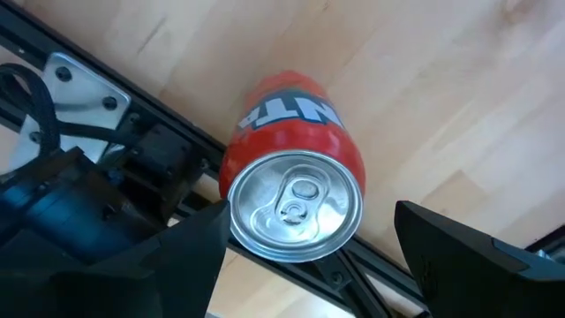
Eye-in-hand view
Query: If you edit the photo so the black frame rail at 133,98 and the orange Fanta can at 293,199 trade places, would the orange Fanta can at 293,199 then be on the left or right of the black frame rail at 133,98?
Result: left
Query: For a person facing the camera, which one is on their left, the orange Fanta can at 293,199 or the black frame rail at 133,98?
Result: the orange Fanta can
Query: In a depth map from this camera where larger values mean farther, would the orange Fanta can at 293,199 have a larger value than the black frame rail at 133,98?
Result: no
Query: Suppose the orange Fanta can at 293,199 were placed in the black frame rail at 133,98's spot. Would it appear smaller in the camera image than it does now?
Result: yes
